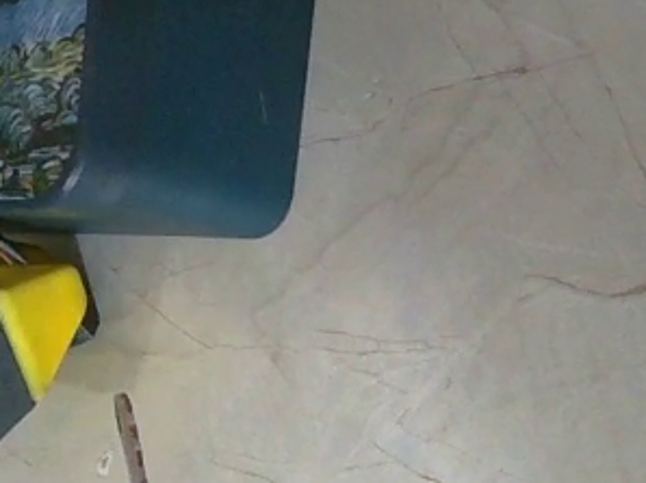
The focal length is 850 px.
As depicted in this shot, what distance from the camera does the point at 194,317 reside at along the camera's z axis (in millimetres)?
240

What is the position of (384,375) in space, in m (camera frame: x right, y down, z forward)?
(0.014, 0.032, 0.205)

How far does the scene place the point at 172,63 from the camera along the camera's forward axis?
17.4cm

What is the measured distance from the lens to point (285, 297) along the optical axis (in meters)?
0.224

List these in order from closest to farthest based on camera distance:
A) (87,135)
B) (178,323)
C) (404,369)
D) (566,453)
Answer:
(87,135)
(566,453)
(404,369)
(178,323)

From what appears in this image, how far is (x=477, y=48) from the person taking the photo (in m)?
0.204

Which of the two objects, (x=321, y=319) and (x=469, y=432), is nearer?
(x=469, y=432)

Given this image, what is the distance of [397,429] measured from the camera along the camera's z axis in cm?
20.1

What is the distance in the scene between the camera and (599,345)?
18.0 cm

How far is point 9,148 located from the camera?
6.61 inches

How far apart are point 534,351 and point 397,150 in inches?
2.27

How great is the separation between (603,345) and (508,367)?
2.0 cm

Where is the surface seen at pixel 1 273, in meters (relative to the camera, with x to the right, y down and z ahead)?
(-0.089, 0.009, 0.228)

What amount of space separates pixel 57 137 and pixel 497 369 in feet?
0.343

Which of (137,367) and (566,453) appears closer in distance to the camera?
(566,453)

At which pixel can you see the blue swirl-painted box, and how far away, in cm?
[152,22], 16.9 cm

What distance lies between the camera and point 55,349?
231 mm

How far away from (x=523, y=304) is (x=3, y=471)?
18.9cm
